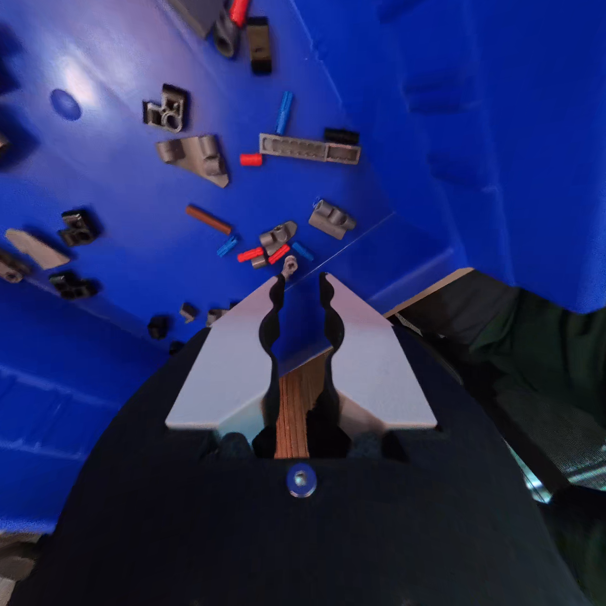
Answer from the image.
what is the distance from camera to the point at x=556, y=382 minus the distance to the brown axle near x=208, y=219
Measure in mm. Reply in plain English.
In this image, the point at x=556, y=382 is behind the brown axle near x=208, y=219 by roughly 169 mm.

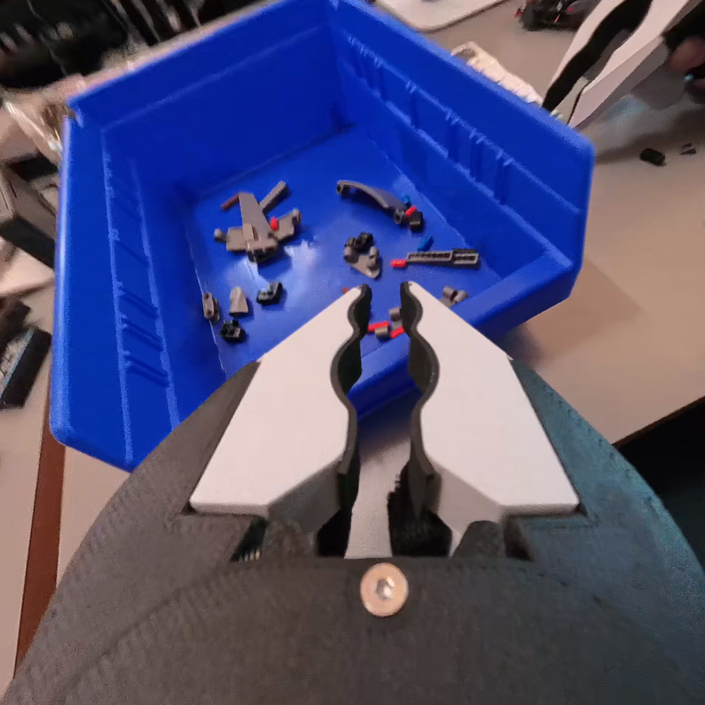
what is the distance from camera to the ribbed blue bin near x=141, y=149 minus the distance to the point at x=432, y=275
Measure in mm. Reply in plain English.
In this image, the ribbed blue bin near x=141, y=149 is behind the point at x=432, y=275 by roughly 72 mm.

